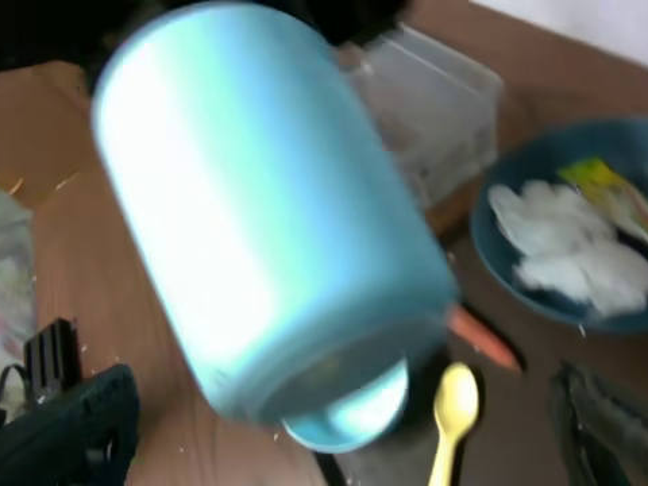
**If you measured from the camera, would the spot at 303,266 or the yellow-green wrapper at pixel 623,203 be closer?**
the spot at 303,266

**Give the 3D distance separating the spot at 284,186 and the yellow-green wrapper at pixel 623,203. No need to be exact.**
~364 mm

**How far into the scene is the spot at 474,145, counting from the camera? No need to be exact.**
~427 mm

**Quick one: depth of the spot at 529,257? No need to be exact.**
~370 mm

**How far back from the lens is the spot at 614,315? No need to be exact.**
~313 mm

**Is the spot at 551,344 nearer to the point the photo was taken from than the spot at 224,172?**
no

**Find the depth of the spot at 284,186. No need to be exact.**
~95 mm

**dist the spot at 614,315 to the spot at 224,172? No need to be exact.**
~327 mm

